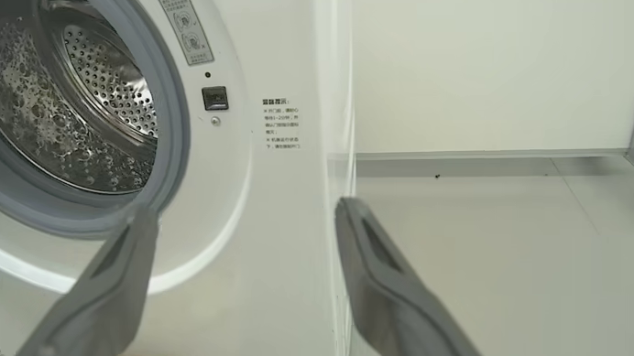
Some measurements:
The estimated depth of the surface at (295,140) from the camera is 15.0 inches.
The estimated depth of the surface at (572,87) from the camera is 38.6 inches.
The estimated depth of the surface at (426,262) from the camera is 35.0 inches.
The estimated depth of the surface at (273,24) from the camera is 13.1 inches.
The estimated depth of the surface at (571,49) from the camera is 36.9 inches.
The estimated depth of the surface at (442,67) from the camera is 38.0 inches.
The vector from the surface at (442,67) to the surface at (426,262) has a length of 15.5 inches.
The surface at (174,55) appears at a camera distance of 14.6 inches.
